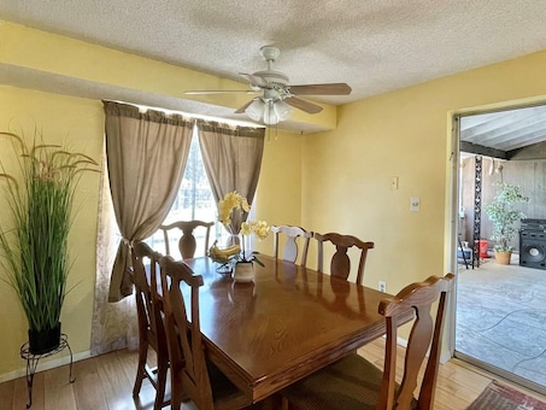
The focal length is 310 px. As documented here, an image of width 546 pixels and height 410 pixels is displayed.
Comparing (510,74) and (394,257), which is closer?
(510,74)

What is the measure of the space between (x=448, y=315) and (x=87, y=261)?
10.2 feet

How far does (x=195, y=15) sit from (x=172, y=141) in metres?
1.41

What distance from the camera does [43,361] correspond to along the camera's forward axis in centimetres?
262

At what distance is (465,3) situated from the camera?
1.51m

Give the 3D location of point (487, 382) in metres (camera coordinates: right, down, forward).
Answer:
(1.62, 1.33, 2.31)

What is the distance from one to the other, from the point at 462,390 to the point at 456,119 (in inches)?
83.0

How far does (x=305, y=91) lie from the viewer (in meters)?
1.92

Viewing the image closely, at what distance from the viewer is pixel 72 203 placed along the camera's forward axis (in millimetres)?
2655

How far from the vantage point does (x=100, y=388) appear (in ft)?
7.76

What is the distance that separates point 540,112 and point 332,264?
224 centimetres

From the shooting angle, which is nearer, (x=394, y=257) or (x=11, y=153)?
(x=11, y=153)

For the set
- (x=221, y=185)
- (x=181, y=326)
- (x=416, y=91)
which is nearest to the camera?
(x=181, y=326)

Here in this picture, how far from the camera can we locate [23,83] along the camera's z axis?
231 cm

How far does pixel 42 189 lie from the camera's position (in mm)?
2281

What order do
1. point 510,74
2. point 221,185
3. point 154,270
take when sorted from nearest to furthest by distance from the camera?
point 154,270, point 510,74, point 221,185

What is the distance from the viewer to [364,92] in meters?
3.03

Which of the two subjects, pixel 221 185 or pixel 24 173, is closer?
pixel 24 173

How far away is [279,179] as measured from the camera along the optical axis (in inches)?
153

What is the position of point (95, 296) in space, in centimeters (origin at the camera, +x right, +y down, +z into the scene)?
(-148, 76, 280)

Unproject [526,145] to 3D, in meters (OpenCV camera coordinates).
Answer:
(2.91, -0.69, 3.32)

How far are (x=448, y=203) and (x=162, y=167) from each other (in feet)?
8.48

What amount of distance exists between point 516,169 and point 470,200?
2.75ft
